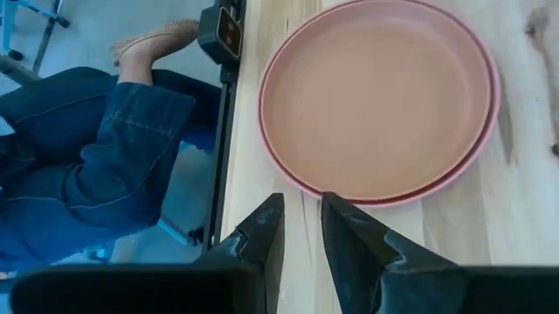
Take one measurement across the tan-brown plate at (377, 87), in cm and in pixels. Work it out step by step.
Real span ≈ 19.8 cm
Opposite edges: (259, 101), (496, 101)
Apparent span = 496 - 259 = 237 px
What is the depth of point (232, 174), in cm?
30.0
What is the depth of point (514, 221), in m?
0.209
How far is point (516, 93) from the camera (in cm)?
23.0
